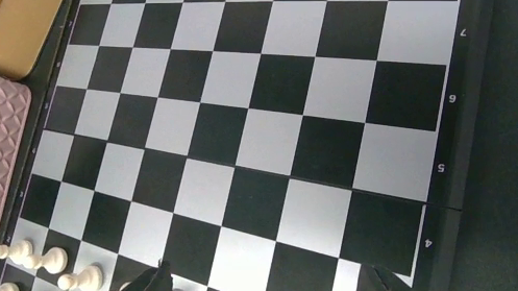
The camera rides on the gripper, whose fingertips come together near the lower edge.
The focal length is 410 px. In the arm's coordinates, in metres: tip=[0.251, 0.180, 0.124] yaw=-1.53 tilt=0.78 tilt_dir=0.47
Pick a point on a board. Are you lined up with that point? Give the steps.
Board: pixel (268, 103)
Where the gripper would land if lowered vertically: (348, 269)
Error right in the picture ≈ -0.038 m
Error up in the picture ≈ 0.085 m
Picture right, in the arm's axes = (cos(yaw), sin(yaw)) = (cos(-1.53), sin(-1.53)) = (0.041, -0.999)
Picture up, in the arm's axes = (-sin(yaw), cos(yaw)) = (0.999, 0.041)
Move = error right × picture right + error up × picture up = -0.038 × (0.041, -0.999) + 0.085 × (0.999, 0.041) = (0.083, 0.041) m
Goal = tip + move = (0.251, 0.180) + (0.083, 0.041) = (0.334, 0.221) m
Distance to move = √(0.083² + 0.041²) = 0.093 m
Lined up (within 0.02 m)? 0.093 ≥ 0.02, so no
